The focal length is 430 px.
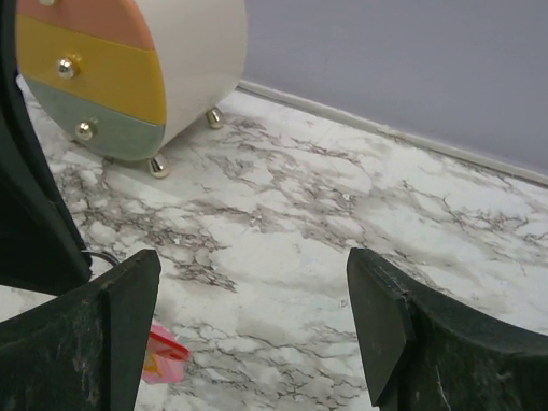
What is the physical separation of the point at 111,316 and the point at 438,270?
0.397m

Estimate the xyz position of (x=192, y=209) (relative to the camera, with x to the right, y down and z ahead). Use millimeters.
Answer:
(-95, 4, 491)

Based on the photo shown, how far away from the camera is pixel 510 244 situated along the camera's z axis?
18.34 inches

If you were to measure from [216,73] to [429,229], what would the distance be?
30.5 cm

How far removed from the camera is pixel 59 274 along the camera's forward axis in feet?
0.524

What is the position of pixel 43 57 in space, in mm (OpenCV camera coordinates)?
(-253, -163, 460)

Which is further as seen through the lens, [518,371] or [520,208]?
[520,208]

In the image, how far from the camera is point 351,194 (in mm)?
518

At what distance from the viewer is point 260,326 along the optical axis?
0.385 metres

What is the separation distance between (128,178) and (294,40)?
31.9 centimetres

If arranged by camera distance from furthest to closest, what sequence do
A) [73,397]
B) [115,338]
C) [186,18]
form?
1. [186,18]
2. [115,338]
3. [73,397]

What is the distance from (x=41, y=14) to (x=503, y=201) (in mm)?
557

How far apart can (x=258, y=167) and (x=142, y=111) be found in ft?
0.550

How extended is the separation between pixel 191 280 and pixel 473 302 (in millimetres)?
276

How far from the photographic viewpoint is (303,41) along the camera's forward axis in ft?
2.057

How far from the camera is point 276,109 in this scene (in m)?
0.652

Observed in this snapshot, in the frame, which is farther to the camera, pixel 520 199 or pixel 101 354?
pixel 520 199

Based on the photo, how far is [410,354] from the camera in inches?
3.43

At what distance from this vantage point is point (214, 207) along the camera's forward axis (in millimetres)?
493

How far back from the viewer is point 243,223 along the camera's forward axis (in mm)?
476

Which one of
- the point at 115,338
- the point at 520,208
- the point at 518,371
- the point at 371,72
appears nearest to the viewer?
the point at 518,371

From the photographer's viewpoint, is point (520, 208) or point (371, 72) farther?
point (371, 72)

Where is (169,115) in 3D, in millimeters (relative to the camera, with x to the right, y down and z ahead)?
(-110, -94, 444)
